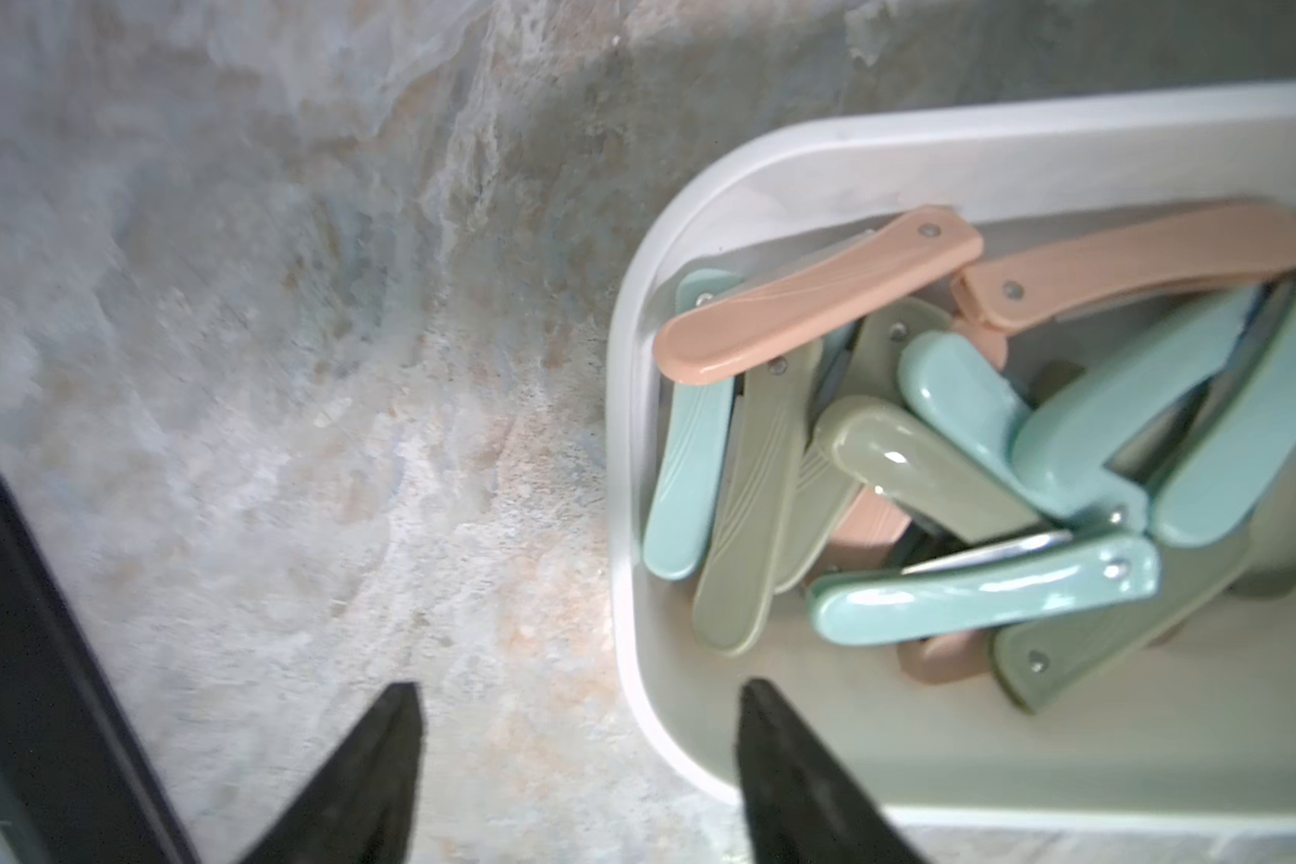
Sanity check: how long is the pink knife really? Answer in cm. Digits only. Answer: 10.1
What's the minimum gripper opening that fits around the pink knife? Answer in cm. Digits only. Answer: 2.1
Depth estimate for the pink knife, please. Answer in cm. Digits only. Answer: 15.4
